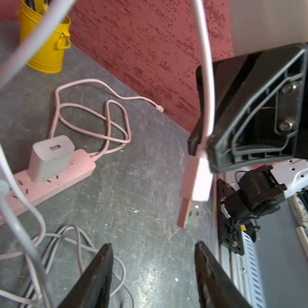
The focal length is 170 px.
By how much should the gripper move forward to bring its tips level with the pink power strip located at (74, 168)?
0.182 metres.

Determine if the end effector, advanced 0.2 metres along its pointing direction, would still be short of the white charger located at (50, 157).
Nope.

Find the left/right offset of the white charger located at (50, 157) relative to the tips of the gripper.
0.128 metres to the left.

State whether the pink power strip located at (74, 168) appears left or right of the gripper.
Left.

